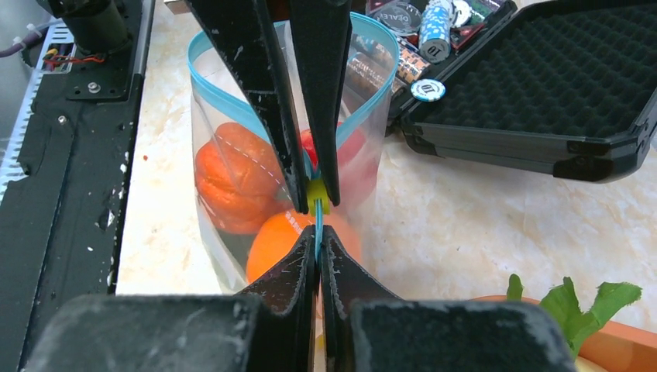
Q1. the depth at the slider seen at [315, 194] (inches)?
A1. ~4.9 in

